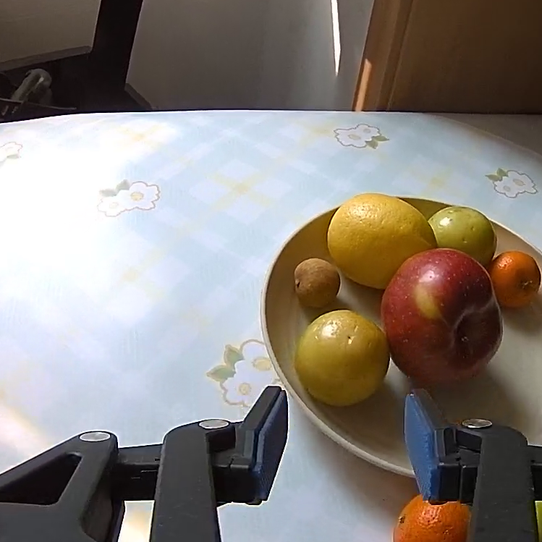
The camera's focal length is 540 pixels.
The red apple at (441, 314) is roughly 6 centimeters across.
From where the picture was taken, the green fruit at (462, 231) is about 32 centimeters away.
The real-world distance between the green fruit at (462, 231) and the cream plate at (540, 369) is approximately 10 centimeters.
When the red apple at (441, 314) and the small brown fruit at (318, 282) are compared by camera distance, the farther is the small brown fruit.
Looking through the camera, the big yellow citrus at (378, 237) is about 29 centimeters away.
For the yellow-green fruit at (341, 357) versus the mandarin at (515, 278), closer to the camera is the yellow-green fruit.
